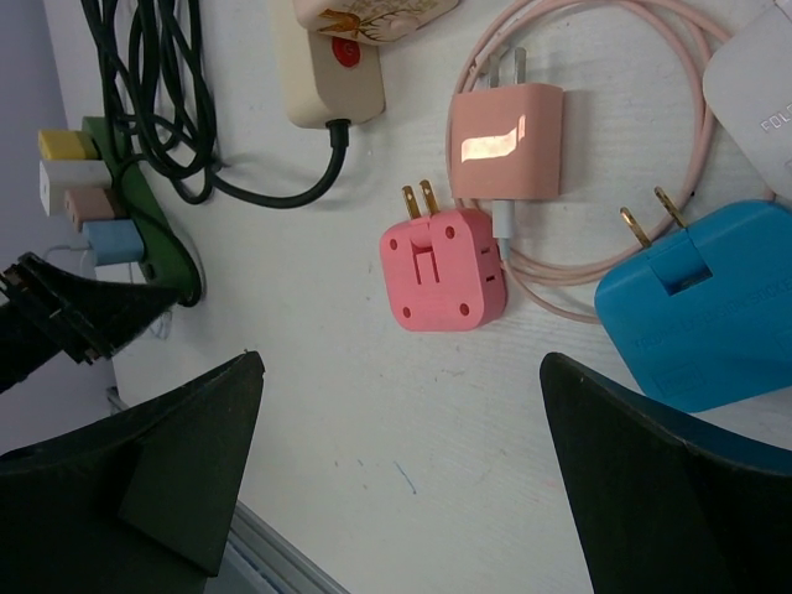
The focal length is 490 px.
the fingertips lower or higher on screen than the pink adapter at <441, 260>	lower
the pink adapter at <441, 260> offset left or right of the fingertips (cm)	right 2
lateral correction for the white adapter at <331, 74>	left
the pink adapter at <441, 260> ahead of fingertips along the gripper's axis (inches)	3
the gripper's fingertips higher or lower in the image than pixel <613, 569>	higher
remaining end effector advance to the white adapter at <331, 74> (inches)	6
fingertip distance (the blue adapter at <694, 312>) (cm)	10
